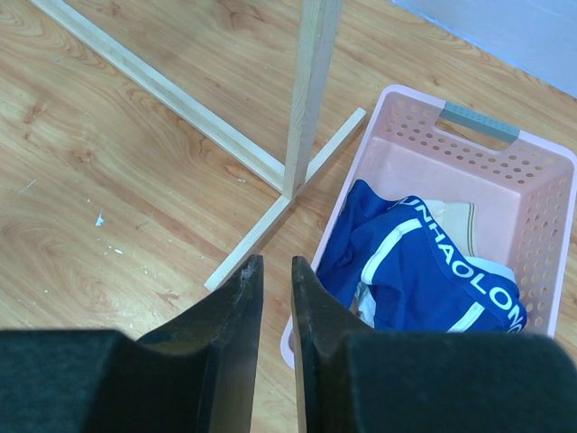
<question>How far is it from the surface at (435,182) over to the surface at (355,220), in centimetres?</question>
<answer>13</answer>
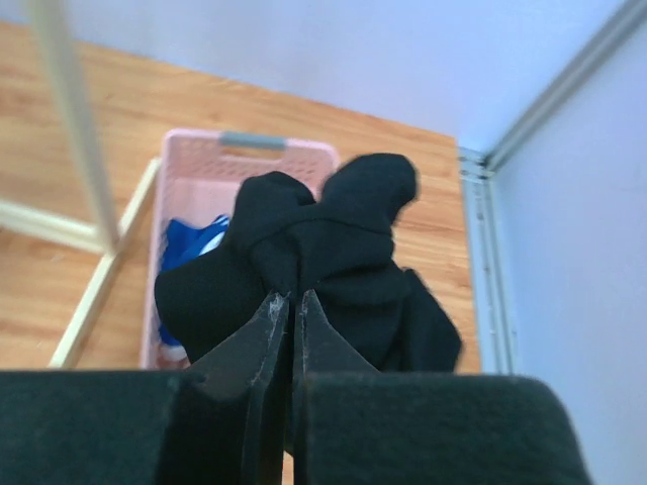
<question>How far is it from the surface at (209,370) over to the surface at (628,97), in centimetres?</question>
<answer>63</answer>
